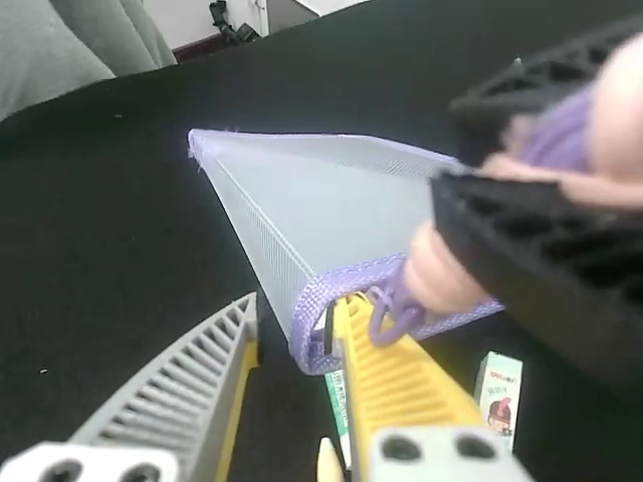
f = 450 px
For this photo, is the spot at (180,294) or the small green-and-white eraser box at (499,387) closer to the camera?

The small green-and-white eraser box at (499,387)

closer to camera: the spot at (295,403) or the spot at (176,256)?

The spot at (295,403)

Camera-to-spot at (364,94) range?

Roughly 440mm

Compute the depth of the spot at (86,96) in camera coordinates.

Roughly 462mm

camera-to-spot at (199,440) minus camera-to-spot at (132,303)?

Roughly -217mm

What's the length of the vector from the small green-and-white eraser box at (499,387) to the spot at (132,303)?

Roughly 227mm

